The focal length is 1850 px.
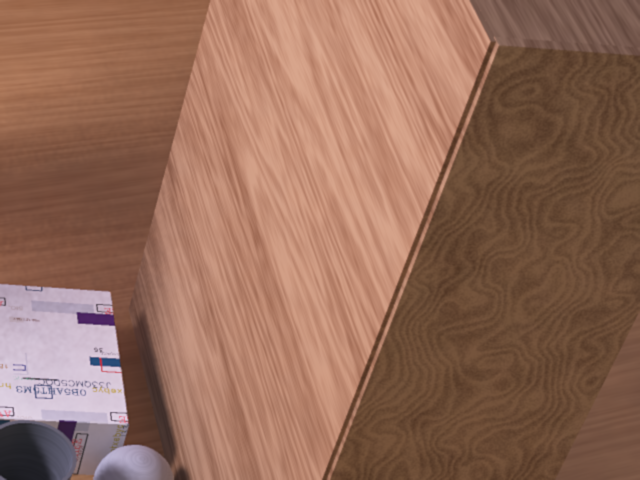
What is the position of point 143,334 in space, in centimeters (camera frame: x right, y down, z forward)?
(-15.9, 8.5, 166.1)

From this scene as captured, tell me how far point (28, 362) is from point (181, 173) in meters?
0.20

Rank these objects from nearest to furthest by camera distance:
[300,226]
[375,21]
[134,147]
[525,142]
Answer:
[525,142], [375,21], [300,226], [134,147]

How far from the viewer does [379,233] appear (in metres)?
1.15

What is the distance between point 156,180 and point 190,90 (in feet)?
1.10

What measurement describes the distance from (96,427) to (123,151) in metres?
0.45

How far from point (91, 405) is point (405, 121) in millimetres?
512

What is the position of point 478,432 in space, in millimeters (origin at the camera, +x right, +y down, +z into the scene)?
(106, 128, 1231)

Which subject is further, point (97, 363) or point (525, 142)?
point (97, 363)

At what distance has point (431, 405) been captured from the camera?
1.20 meters

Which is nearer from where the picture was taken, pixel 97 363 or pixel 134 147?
pixel 97 363

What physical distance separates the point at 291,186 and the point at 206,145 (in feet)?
0.69

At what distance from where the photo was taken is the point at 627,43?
104.5 cm

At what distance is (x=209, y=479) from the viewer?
4.800ft

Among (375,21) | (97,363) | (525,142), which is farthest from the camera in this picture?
(97,363)

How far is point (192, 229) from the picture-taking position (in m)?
1.53

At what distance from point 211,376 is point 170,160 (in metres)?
0.22

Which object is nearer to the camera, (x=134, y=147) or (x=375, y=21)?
(x=375, y=21)

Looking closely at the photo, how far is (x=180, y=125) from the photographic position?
156.9cm

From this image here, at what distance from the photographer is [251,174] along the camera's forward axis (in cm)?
138.7

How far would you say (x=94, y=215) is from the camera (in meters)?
1.80

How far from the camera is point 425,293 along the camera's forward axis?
1126 mm

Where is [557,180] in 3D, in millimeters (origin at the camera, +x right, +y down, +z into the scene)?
(140, -35, 1088)
